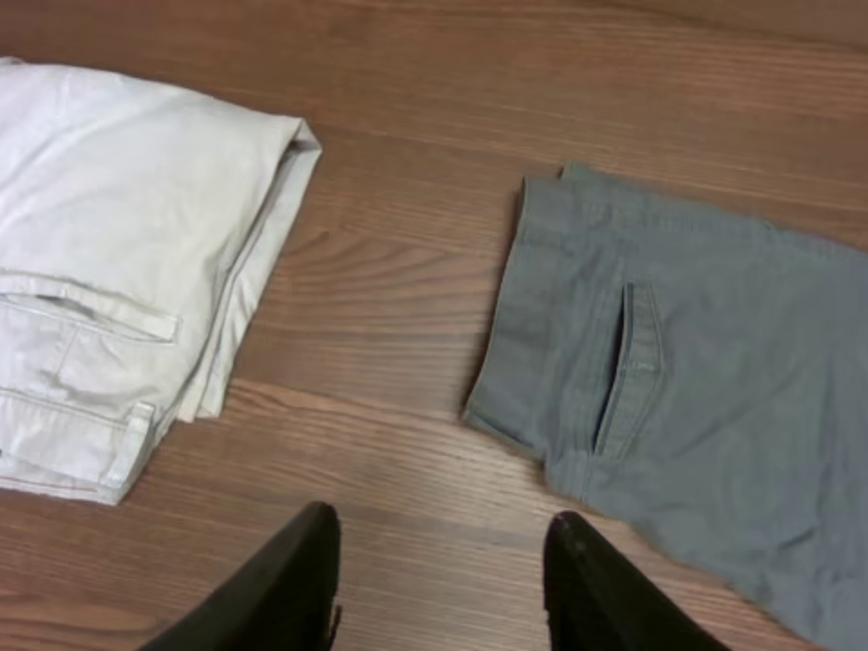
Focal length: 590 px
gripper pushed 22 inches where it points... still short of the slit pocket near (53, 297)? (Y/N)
N
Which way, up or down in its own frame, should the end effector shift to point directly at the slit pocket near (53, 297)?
To aim directly at the slit pocket near (53, 297), the end effector must shift, in its own frame, down.
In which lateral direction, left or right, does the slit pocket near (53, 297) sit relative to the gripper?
Hmm, left.
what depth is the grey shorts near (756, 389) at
The camera is 16.0 inches from the grey shorts near (756, 389).
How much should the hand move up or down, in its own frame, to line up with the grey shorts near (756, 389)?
In the gripper's own frame, the vertical correction needed to align with the grey shorts near (756, 389) is 5.7 inches down.
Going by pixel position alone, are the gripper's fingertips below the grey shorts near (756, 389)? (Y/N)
Y.
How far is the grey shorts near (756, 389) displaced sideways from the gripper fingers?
8.5 inches to the right.
